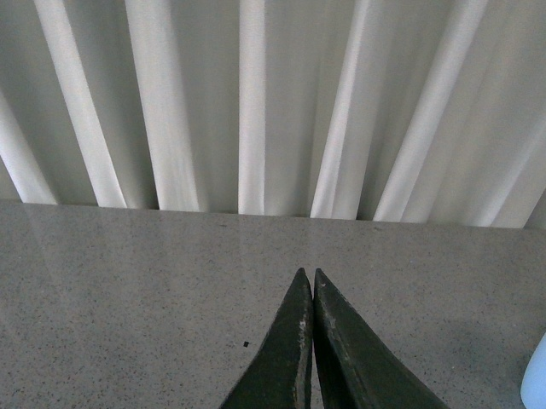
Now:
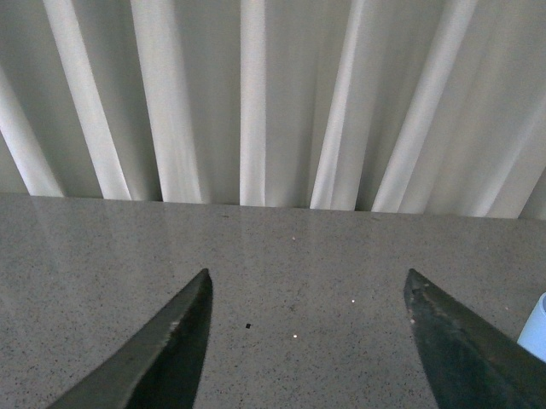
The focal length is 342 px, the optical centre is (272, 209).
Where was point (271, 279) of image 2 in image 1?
[270, 293]
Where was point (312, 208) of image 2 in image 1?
[313, 217]
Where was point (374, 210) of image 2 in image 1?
[376, 219]
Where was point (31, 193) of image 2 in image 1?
[24, 200]
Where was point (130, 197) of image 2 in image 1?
[125, 204]
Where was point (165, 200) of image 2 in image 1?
[162, 208]
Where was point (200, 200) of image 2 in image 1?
[198, 208]
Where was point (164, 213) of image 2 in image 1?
[160, 222]
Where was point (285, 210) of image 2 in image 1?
[285, 220]
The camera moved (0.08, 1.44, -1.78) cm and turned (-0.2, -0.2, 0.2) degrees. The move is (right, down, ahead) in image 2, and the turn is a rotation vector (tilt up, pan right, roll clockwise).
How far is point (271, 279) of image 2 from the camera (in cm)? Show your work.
Same point in image 1: (270, 293)
Lens distortion: small
Corrected for the turn = (270, 293) rotated by (0.2, 0.2, -0.2) degrees = (271, 292)
Parallax in y = 292 - 279 = 13 px
Pixels from centre = 292 - 209 = 83 px
Depth = (focal length · move down - pixels from centre · move ahead) / parallax = (342 · 1.44 - 83 · (-1.78)) / 13 = (492.48 - (-147.74)) / 13 = 640.22 / 13 = 49.2 cm
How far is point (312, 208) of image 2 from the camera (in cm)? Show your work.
Same point in image 1: (313, 217)
Lens distortion: small
Corrected for the turn = (313, 217) rotated by (0.2, 0.2, -0.2) degrees = (314, 216)
Parallax in y = 216 - 208 = 8 px, too small to triangulate
Depth ≈ 66.5 cm
